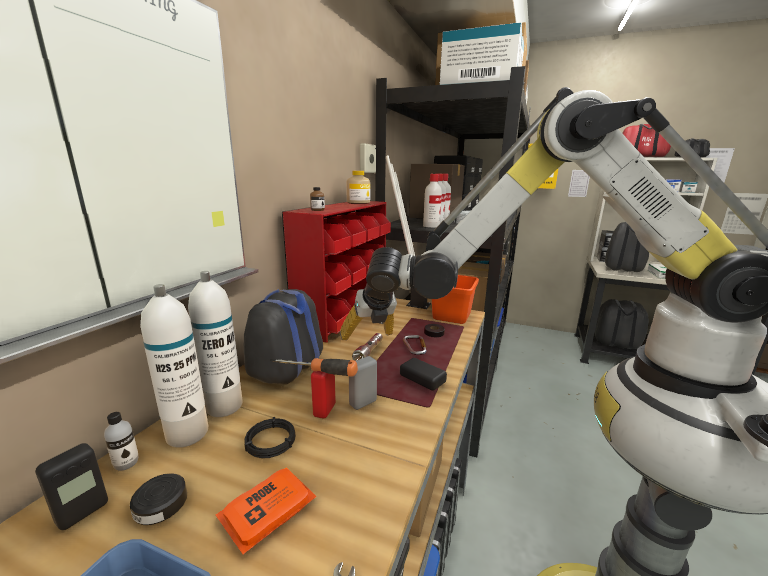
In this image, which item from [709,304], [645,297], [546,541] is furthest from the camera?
[645,297]

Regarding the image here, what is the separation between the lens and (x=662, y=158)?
2.583 meters

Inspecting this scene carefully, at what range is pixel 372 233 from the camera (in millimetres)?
1299

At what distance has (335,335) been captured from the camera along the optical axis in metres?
1.202

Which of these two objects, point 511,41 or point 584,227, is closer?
point 511,41

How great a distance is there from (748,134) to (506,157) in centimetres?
315.1

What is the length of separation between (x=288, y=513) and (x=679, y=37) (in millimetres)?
3707

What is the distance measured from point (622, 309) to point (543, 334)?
29.16 inches

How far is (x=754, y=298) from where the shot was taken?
0.565m

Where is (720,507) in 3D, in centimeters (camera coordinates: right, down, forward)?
(56.1, 36.6, 59.3)

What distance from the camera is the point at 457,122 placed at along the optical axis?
8.071 feet

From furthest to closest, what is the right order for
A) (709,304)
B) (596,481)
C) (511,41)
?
(596,481) → (511,41) → (709,304)

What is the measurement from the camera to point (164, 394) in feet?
2.188

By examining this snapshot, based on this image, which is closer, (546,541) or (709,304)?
(709,304)

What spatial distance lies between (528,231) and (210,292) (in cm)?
312.9

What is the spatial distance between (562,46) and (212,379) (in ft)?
11.290

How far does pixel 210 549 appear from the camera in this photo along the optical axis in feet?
1.715

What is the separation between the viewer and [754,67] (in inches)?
96.50

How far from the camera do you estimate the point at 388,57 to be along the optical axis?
1.665 metres

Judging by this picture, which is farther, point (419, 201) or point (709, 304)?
point (419, 201)

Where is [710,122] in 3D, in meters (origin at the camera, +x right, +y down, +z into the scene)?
(2.402, -1.218, 2.615)

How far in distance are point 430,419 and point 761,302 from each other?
614 mm

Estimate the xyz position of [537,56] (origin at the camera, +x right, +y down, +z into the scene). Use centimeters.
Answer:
(125.0, -188.6, 289.6)
